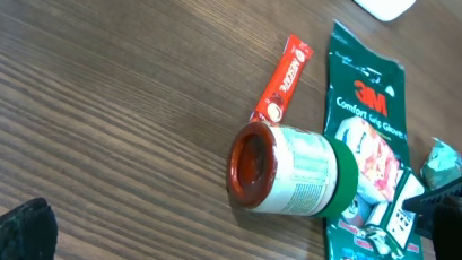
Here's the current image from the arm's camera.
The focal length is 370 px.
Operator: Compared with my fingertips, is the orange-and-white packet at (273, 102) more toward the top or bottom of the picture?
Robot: Top.
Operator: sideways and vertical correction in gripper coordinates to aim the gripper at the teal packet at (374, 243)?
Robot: Right 12.1 centimeters, down 21.2 centimeters.
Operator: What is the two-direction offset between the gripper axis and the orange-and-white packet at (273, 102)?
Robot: Right 2.6 centimeters, down 9.1 centimeters.
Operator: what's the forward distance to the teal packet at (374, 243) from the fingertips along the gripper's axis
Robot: About 17.5 centimeters.
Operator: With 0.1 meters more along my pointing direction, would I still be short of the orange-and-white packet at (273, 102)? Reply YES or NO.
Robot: YES.
